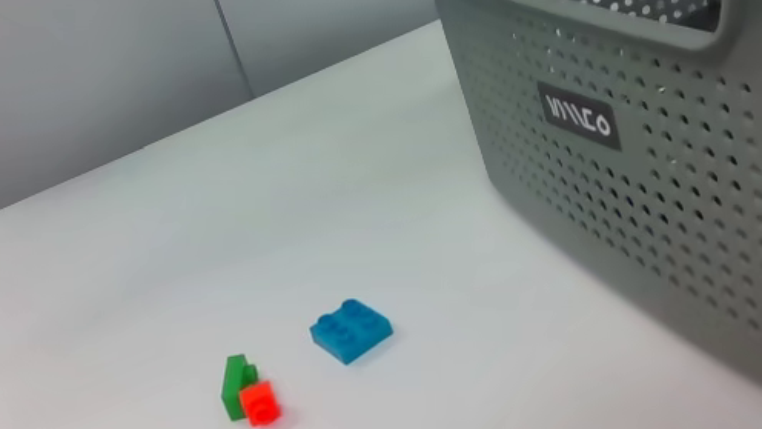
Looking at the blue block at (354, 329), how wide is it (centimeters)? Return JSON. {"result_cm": 3.4}
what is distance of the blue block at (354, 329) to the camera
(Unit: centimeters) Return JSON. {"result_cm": 49.5}
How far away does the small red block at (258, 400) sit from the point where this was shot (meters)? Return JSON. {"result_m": 0.461}
